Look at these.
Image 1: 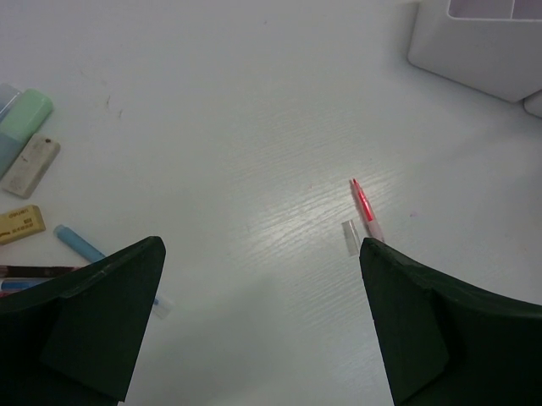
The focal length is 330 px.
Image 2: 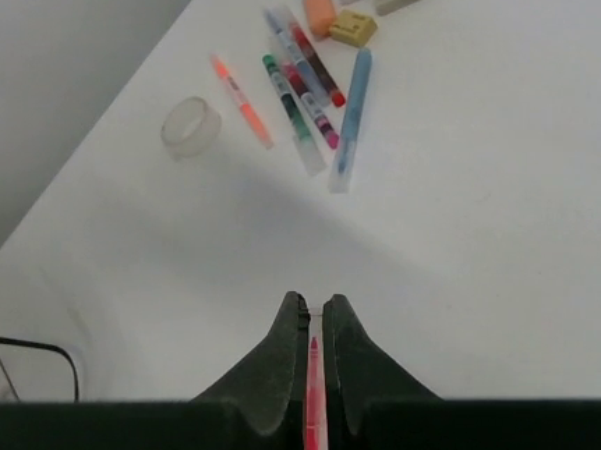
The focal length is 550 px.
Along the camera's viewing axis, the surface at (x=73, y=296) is 46.9 cm out.
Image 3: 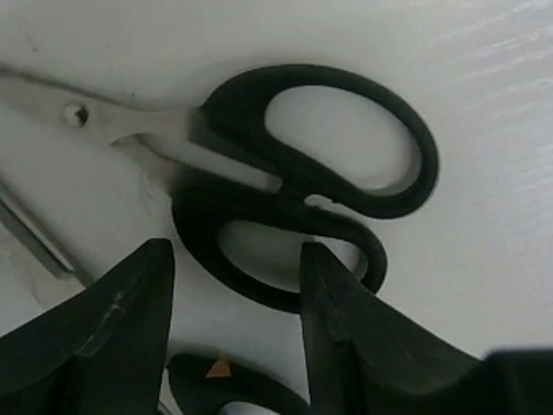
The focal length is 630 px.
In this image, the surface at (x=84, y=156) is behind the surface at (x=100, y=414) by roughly 5.8 cm.
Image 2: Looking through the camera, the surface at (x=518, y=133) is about 31.5 cm away.
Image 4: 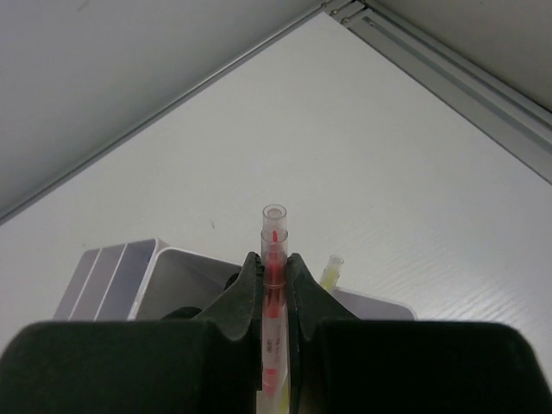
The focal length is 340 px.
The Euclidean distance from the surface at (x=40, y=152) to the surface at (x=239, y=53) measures 34.5 cm.
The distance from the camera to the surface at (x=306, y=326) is 7.2 cm.
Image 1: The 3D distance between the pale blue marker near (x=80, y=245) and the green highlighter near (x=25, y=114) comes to 12.3 cm.
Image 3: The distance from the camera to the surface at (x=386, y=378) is 6.9 cm.
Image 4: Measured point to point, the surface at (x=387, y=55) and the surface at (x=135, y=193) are 35.4 cm apart.
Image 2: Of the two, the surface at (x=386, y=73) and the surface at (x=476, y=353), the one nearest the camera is the surface at (x=476, y=353).
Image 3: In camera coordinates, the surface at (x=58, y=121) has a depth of 13.9 cm.
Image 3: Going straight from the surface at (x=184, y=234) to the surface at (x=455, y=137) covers 6.5 cm.
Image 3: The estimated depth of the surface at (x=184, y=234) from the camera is 14.8 cm.
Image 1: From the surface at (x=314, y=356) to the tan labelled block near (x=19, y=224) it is 27.3 cm.
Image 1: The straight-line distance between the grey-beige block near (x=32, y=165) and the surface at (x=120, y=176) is 7.0 cm.
